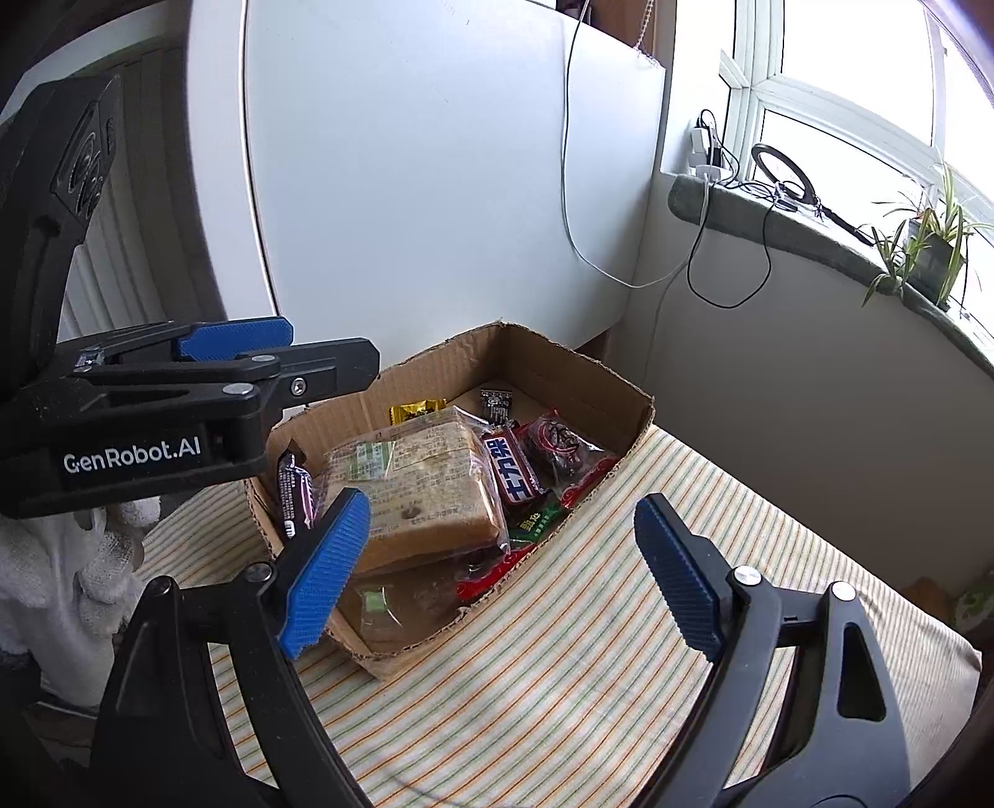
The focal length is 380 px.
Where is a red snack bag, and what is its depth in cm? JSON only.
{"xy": [578, 464], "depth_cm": 25.7}
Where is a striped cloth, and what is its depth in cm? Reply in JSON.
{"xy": [560, 697], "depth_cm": 16.4}
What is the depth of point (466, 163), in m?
0.306
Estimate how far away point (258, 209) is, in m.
0.200
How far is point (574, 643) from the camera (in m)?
0.191
